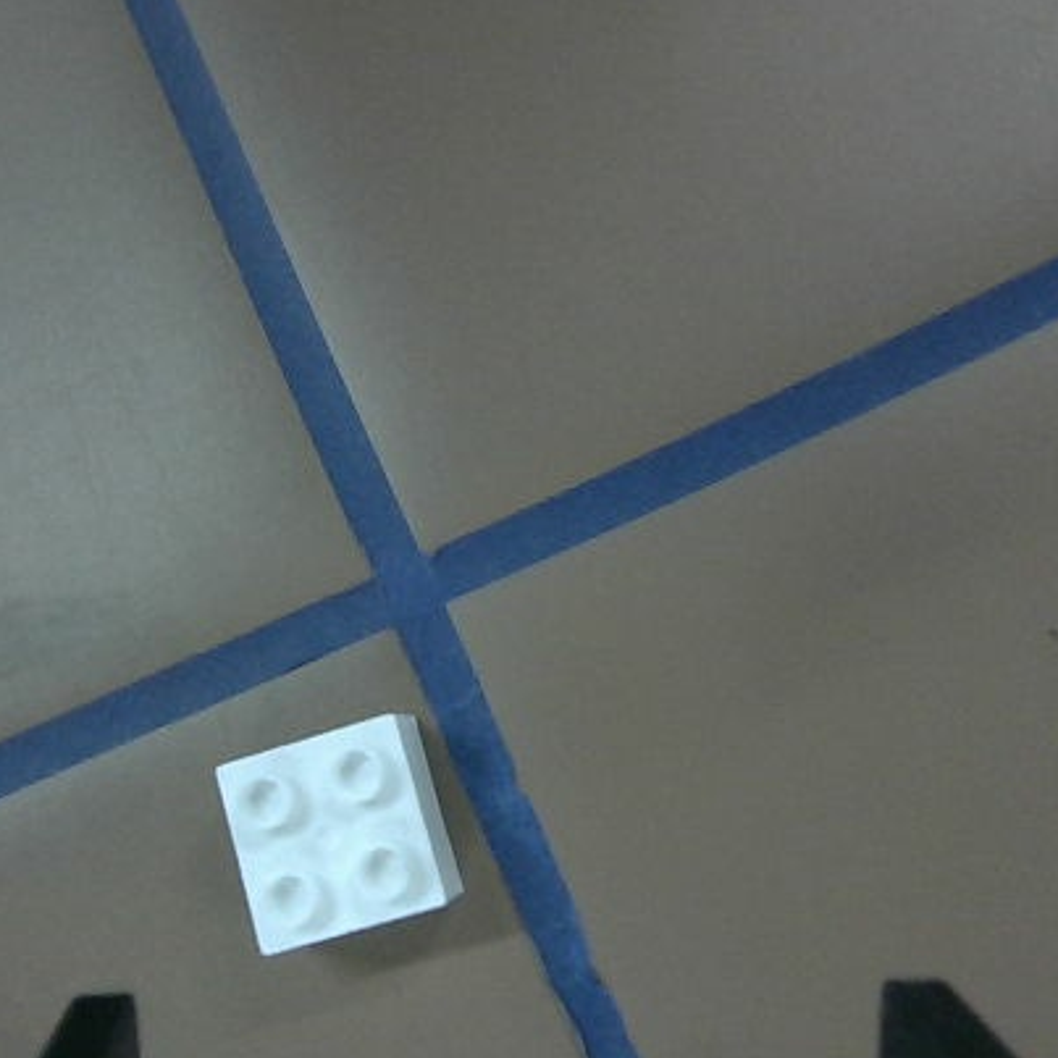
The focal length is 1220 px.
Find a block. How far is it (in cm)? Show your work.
Location: (334, 815)
Edges: (237, 861), (436, 804)
Size in pixels = √((436 − 237)² + (861 − 804)²) = 207 px
Physical size ≈ 3.4 cm
Depth = focal length × physical size / size in pixels = 1220 × 3.4 / 207 = 20.0 cm
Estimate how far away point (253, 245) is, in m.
0.238
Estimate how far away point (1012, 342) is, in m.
0.210
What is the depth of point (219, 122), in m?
0.243
